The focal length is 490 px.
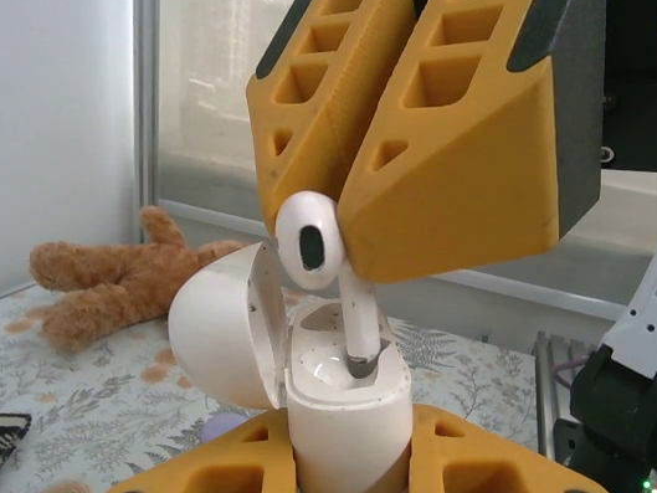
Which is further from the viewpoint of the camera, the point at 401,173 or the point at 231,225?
the point at 231,225

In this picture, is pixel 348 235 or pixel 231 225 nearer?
pixel 348 235

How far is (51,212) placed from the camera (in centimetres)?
79.1

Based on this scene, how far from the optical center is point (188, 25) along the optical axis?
85.9cm

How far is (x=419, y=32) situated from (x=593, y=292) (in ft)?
2.62

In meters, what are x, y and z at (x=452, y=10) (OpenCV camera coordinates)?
(0.021, -0.040, 0.083)

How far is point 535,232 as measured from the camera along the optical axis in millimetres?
81

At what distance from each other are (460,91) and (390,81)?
1.2 cm

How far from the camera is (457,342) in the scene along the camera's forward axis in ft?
2.33

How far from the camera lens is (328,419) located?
70mm

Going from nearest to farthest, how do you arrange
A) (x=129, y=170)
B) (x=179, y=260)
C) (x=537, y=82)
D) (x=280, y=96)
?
1. (x=537, y=82)
2. (x=280, y=96)
3. (x=179, y=260)
4. (x=129, y=170)

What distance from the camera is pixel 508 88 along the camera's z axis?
0.07 meters

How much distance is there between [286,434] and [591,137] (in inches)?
3.03

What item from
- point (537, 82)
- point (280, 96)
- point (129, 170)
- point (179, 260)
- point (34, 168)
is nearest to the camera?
point (537, 82)

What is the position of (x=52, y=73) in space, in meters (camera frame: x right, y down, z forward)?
(-0.410, -0.257, 0.737)

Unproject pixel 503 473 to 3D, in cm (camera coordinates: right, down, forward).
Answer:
(2.5, 3.2, 6.8)

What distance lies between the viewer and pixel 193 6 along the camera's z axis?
846mm

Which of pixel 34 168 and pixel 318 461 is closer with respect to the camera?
pixel 318 461

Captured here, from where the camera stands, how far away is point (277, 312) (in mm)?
93

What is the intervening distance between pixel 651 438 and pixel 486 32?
16.56 inches

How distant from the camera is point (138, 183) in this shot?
92.0cm

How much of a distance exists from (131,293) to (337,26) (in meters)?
0.59

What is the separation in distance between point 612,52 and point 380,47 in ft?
0.19
